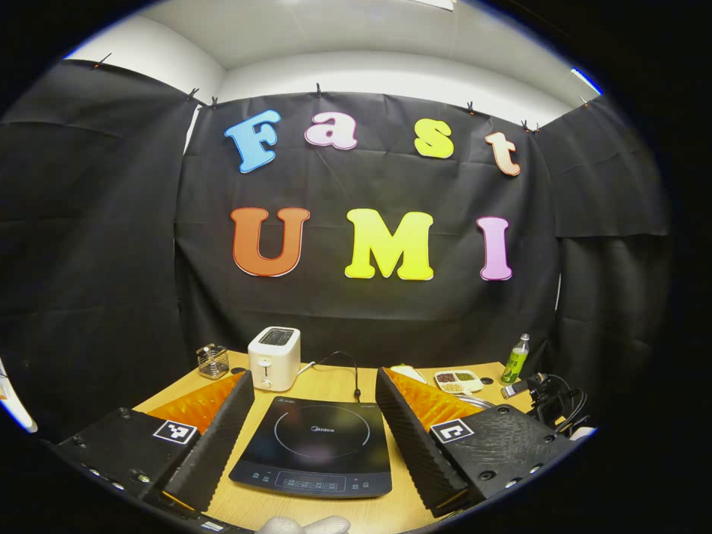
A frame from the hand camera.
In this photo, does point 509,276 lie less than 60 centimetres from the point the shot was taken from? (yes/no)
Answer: no
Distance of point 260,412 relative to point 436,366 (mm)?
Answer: about 691 millimetres
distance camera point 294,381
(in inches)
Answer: about 24.5 inches
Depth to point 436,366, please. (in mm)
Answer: about 857 millimetres
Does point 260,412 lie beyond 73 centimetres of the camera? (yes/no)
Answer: no
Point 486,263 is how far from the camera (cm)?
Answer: about 87.4 centimetres
